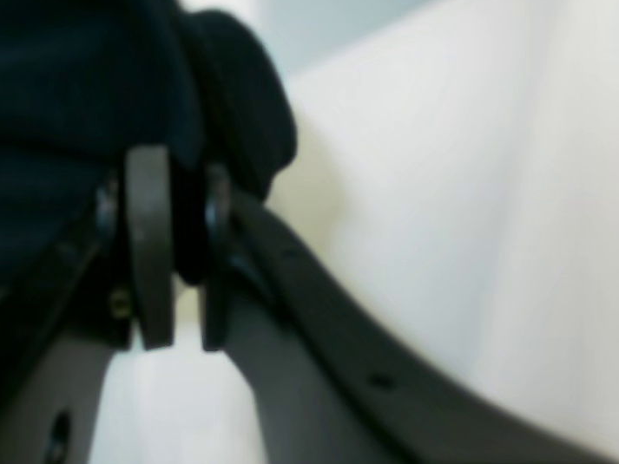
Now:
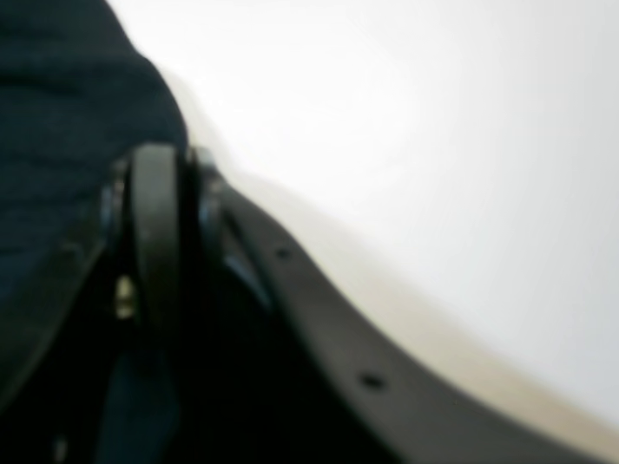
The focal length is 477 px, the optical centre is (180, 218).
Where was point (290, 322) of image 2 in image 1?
on the gripper
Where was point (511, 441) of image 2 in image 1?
on the gripper
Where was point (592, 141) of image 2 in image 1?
out of view
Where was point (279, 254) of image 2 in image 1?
on the gripper
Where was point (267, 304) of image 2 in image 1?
on the gripper
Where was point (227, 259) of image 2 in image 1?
on the gripper
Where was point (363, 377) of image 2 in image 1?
on the gripper
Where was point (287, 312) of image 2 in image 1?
on the gripper
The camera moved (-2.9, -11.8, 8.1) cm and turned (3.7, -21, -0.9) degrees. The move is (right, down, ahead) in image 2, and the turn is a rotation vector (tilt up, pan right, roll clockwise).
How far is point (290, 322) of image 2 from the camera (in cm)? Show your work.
Match in image 1: it moves with the camera, so can't triangulate
Depth by eye ≈ 6.7 cm
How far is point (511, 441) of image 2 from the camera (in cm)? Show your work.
Match in image 1: it moves with the camera, so can't triangulate
Depth by eye ≈ 4.9 cm
